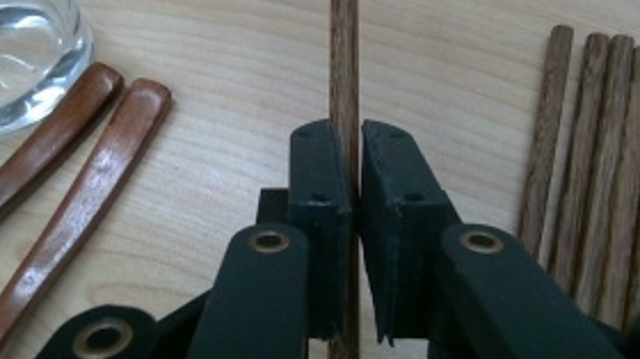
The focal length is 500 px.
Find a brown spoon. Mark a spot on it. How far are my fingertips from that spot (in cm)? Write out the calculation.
Where the fingertips would meet: pixel (343, 158), depth ≈ 11.2 cm
Brown spoon: pixel (147, 101), depth ≈ 16.9 cm
Forward = object depth - fingertip depth = 16.9 - 11.2 = 5.7 cm
Right of the fingertips ≈ -6.2 cm
Down from the fingertips ≈ -1.6 cm
Distance = √(forward² + right² + down²) = √(5.7² + (-6.2)² + (-1.6)²) = 8.6 cm
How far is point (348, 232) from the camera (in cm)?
7.9
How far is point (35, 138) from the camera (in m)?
0.17
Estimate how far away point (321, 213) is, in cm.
7.6
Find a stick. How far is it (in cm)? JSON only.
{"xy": [561, 40], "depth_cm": 16.8}
